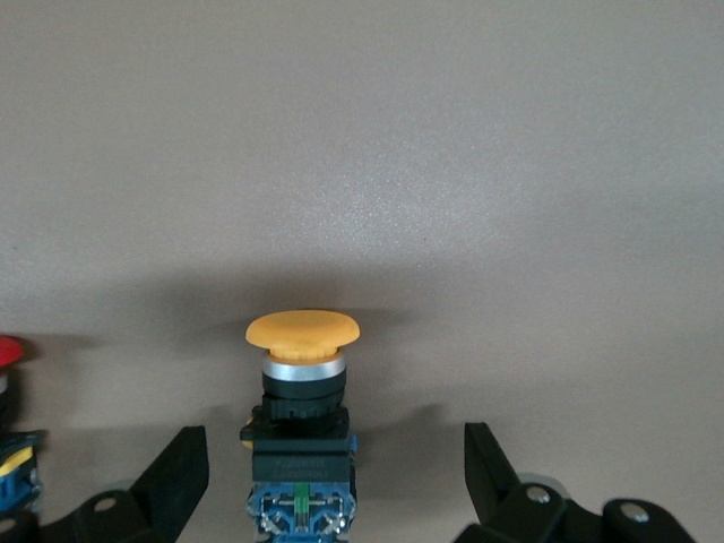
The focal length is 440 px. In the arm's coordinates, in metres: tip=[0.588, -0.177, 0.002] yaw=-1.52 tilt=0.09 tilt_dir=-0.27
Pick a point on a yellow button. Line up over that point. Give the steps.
Yellow button: at (306, 336)
Where the gripper would land: (335, 432)
Gap right in the picture ≈ -0.010 m
Gap up in the picture ≈ 0.038 m
Picture right, in the arm's axes = (cos(yaw), sin(yaw)) = (cos(-1.52), sin(-1.52)) = (0.051, -0.999)
Picture up, in the arm's axes = (-sin(yaw), cos(yaw)) = (0.999, 0.051)
Move = gap right * picture right + gap up * picture up = -0.010 * (0.051, -0.999) + 0.038 * (0.999, 0.051) = (0.037, 0.012) m
Target = tip + move = (0.588, -0.177) + (0.037, 0.012) = (0.625, -0.165) m
Length of the move = sqrt(0.037^2 + 0.012^2) = 0.039 m
Lined up before the move (within 0.02 m)? 0.039 >= 0.02, so no
